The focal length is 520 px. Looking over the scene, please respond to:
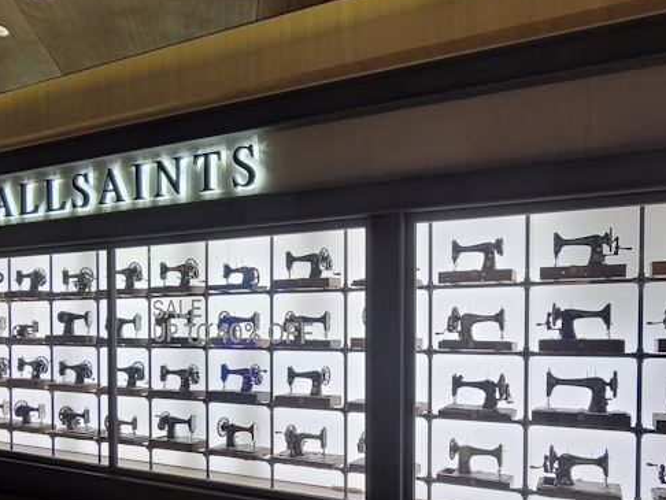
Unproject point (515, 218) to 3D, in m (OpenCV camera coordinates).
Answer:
(1.20, -0.16, 3.50)

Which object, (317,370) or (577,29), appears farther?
(317,370)

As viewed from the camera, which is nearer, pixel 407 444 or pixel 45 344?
pixel 407 444

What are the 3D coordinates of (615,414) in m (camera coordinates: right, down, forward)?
(1.70, 1.01, 3.00)

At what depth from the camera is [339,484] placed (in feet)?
11.8

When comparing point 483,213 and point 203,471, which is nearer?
point 483,213

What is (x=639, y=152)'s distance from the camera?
2.99m

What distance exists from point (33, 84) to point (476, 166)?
360cm

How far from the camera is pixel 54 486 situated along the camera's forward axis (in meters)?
4.35

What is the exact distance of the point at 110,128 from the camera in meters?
4.49

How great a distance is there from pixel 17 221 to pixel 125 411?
2.04 m

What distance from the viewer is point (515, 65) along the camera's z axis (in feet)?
10.9

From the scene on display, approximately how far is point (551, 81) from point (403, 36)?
0.94 meters

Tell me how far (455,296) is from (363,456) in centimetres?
129

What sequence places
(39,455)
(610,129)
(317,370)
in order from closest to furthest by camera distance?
(610,129) < (317,370) < (39,455)

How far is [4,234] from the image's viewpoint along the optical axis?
4917mm

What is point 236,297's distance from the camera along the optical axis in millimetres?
4225

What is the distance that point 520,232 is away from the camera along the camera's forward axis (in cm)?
347

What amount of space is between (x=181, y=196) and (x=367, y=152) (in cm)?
159

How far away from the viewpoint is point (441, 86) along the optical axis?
3469mm

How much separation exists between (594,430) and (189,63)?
12.5 feet

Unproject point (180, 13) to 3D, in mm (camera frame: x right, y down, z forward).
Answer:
(-932, -1378, 3466)

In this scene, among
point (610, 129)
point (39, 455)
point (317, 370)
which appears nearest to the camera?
point (610, 129)
